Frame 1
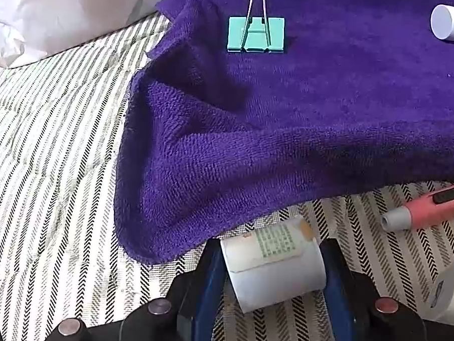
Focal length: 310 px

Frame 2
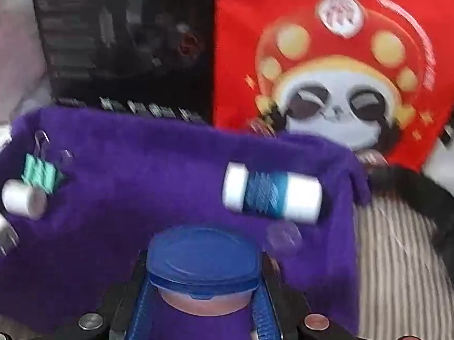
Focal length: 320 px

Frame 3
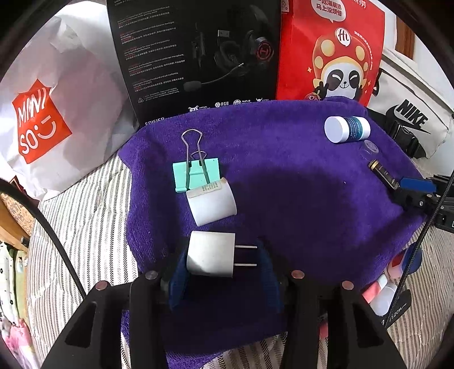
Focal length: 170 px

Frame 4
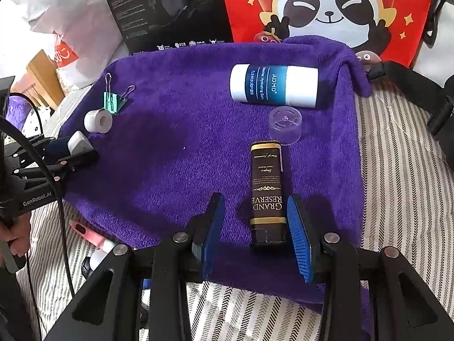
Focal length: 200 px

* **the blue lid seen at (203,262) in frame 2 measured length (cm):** 4
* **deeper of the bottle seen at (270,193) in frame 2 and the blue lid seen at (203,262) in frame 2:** bottle
